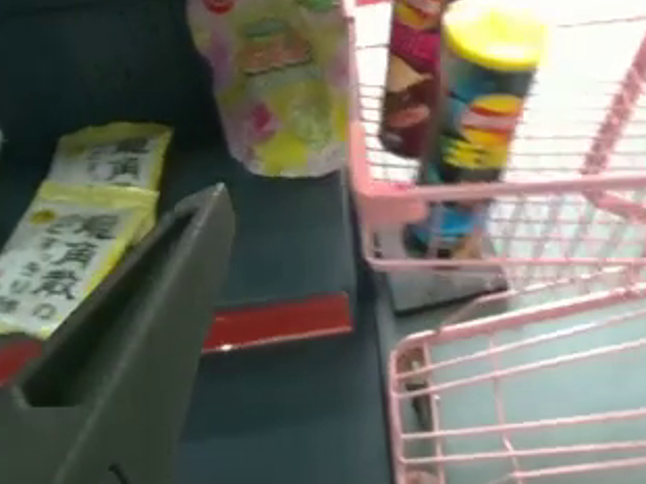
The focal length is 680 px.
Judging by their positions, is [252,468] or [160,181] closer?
[160,181]

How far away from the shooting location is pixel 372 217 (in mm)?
466

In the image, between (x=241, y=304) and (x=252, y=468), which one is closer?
(x=241, y=304)

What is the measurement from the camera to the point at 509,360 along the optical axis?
1.169 metres

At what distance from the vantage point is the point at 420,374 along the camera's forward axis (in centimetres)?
106.1

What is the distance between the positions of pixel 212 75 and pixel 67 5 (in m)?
0.163

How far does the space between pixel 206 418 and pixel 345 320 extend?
455 mm

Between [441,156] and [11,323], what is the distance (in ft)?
1.480

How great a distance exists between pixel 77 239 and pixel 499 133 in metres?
0.479

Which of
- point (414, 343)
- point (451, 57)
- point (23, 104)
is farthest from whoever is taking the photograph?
point (414, 343)

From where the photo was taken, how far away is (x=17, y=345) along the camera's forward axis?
2.287 feet

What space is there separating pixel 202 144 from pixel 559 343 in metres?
0.713

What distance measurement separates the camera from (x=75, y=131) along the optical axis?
888 mm

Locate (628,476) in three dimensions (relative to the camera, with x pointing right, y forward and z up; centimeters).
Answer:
(47.0, 99.9, -36.5)

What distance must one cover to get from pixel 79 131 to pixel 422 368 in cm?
57.9

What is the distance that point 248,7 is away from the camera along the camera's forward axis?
715 millimetres

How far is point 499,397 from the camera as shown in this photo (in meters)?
1.126

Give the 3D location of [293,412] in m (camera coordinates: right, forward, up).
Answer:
(-0.039, 1.037, -0.253)

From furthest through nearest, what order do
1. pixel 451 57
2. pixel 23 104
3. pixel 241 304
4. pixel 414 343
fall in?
pixel 414 343, pixel 23 104, pixel 241 304, pixel 451 57

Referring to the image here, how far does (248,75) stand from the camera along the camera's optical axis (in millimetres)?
739

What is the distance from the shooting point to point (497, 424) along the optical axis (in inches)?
43.06

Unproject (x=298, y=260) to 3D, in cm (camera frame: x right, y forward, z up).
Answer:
(-2.2, 71.0, -2.0)

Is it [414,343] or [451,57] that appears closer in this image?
[451,57]
